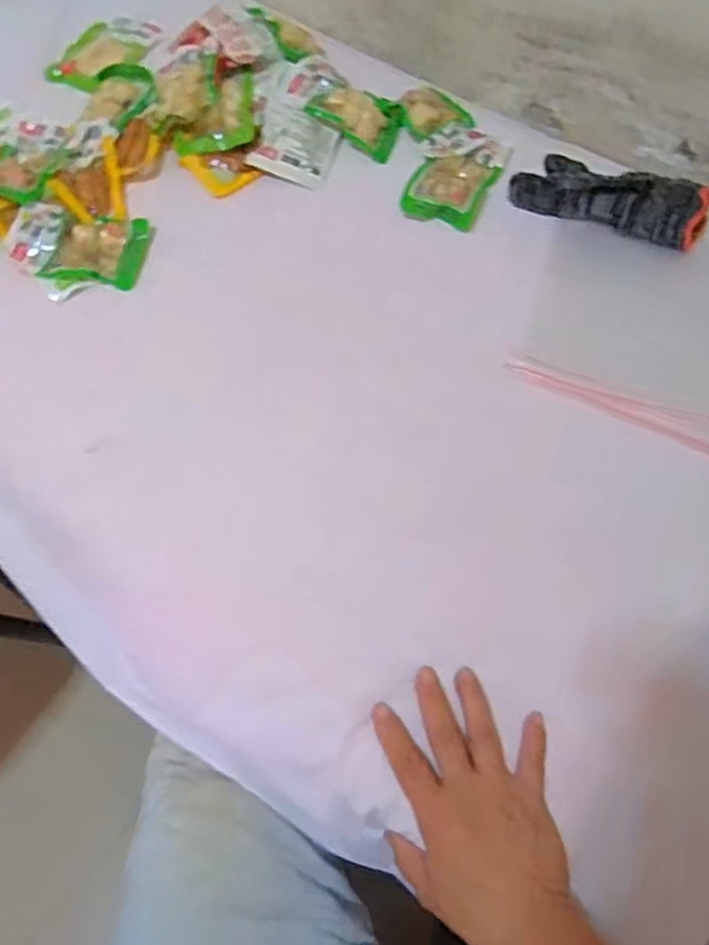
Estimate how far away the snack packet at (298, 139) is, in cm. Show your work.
Opposite edges: (260, 131), (334, 159)
True size ≈ 7.8 cm
Apparent size = √((334 - 260)² + (159 - 131)²) = 79 px
Focal length ≈ 720 px
Depth = focal length · true size / apparent size = 720 · 7.8 / 79 = 71.1 cm
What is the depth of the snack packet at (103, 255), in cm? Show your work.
Opposite edges: (39, 272), (138, 279)
True size ≈ 9.0 cm
Apparent size = √((138 - 39)² + (279 - 272)²) = 99 px
Depth = focal length · true size / apparent size = 720 · 9.0 / 99 = 65.5 cm
